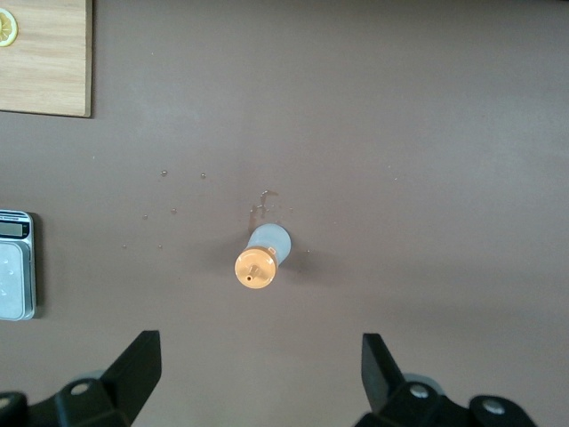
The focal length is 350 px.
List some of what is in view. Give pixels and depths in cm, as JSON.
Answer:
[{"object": "bottle", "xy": [261, 258], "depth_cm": 44.0}]

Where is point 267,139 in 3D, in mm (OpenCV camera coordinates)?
(-33, -127, 578)

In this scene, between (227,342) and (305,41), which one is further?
(227,342)

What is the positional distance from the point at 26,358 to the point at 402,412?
0.818 m

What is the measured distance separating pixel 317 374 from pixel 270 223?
0.291 m

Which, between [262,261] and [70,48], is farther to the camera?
[70,48]

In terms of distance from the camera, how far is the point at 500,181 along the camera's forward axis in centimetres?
55.8

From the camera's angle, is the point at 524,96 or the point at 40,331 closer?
the point at 524,96

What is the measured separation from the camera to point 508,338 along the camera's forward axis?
591mm

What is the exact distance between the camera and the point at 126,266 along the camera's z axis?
62.7 centimetres

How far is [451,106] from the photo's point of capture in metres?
0.549

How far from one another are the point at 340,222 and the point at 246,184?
174 mm

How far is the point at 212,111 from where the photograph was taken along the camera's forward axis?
22.79 inches

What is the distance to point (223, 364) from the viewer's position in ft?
2.092

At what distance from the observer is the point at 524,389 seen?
23.64 inches

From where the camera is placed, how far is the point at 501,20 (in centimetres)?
52.7

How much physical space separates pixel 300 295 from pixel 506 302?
1.158ft

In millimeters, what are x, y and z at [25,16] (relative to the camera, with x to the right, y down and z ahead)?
(-432, -328, 565)
